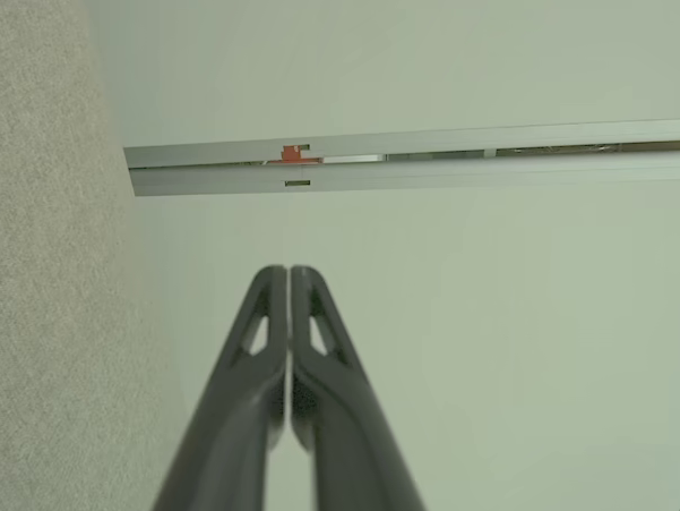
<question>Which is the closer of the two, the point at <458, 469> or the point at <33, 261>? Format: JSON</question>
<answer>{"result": "point at <33, 261>"}</answer>
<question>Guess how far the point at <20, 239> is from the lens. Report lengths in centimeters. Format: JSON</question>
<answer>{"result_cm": 24.2}</answer>
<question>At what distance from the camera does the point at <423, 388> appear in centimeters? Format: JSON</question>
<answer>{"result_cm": 96.5}</answer>
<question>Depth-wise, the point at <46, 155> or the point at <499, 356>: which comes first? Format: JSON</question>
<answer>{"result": "point at <46, 155>"}</answer>
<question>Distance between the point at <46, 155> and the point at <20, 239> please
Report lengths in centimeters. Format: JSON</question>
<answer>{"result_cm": 5.2}</answer>
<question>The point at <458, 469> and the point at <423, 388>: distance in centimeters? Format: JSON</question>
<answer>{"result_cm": 22.8}</answer>
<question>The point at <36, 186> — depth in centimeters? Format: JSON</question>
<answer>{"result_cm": 25.8}</answer>
